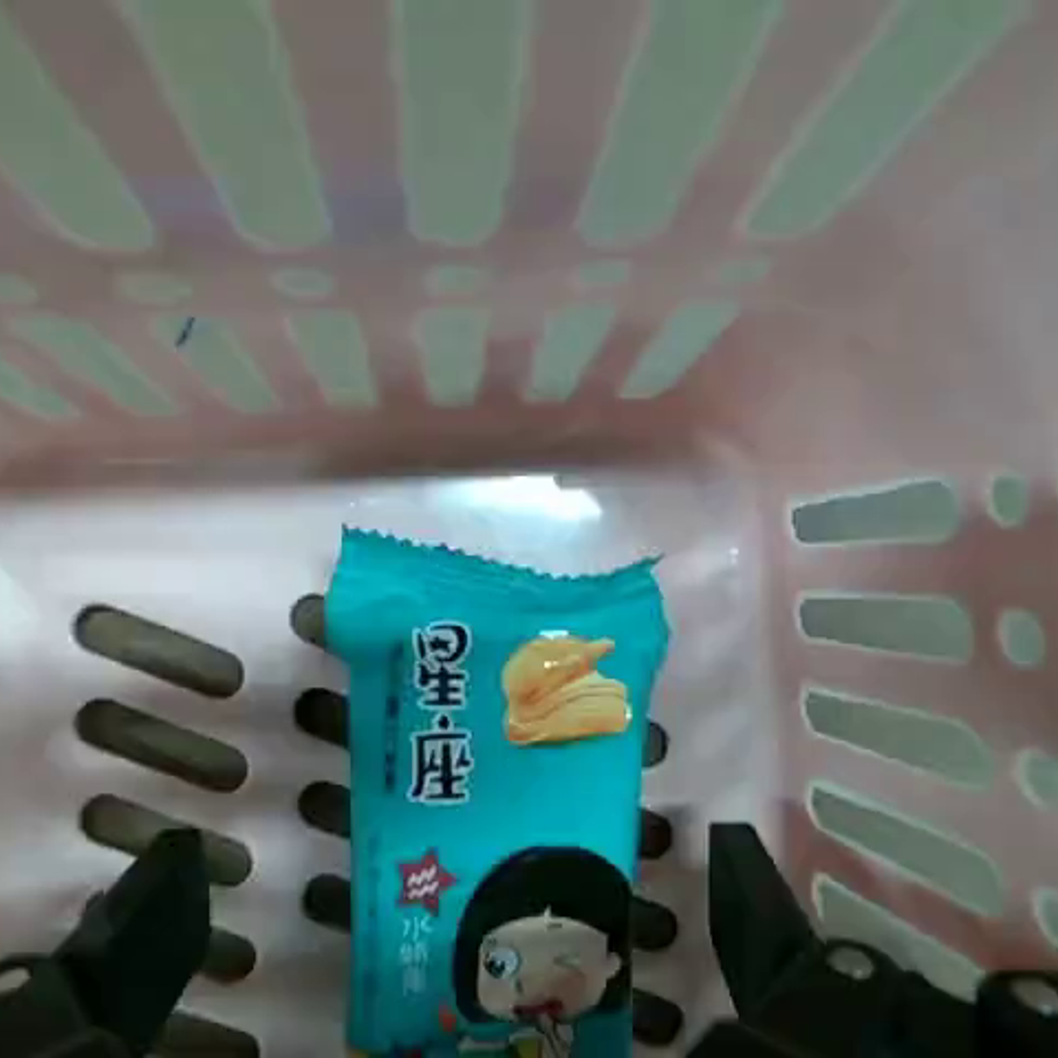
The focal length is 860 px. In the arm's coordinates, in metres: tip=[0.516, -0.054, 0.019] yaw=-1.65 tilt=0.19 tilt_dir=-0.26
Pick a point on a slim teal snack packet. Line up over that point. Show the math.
Slim teal snack packet: at (490, 818)
Where the gripper would land: (465, 831)
Gap right in the picture ~ 0.004 m
Gap up in the picture ~ 0.009 m
Picture right, in the arm's axes = (cos(yaw), sin(yaw)) = (cos(-1.65), sin(-1.65)) = (-0.079, -0.997)
Picture up, in the arm's axes = (-sin(yaw), cos(yaw)) = (0.997, -0.079)
Move = gap right * picture right + gap up * picture up = 0.004 * (-0.079, -0.997) + 0.009 * (0.997, -0.079) = (0.009, -0.005) m
New position = tip + move = (0.516, -0.054) + (0.009, -0.005) = (0.525, -0.059) m
Length of the move = sqrt(0.009**2 + (-0.005)**2) = 0.010 m
Lined up to begin with (within 0.02 m)? 0.010 < 0.02, so yes
